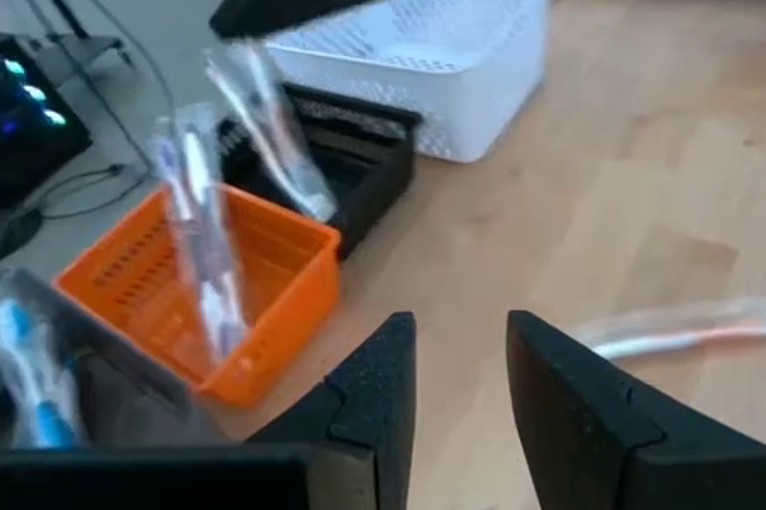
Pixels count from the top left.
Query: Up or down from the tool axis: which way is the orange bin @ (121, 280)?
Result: Down.
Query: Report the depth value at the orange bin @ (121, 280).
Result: About 35.4 centimeters.
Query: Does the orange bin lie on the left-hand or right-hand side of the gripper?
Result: Left.
